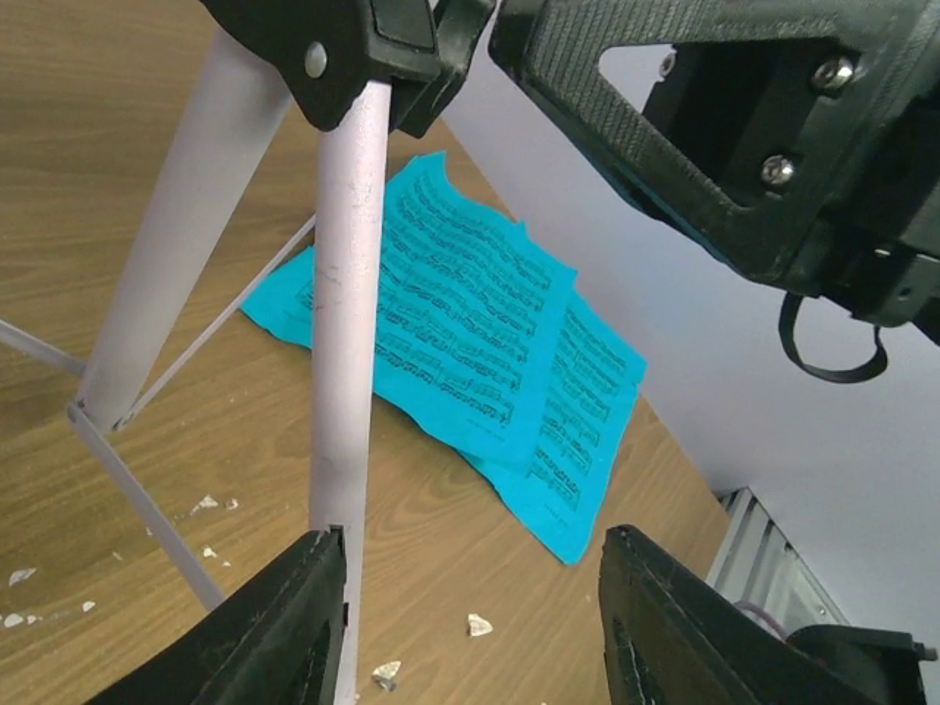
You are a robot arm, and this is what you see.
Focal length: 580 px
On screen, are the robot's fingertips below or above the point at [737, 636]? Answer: Above.
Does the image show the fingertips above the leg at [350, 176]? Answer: No.
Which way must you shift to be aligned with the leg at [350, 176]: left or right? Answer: Left.
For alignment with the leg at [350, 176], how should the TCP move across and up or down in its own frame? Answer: 22 mm to the left, 57 mm up.
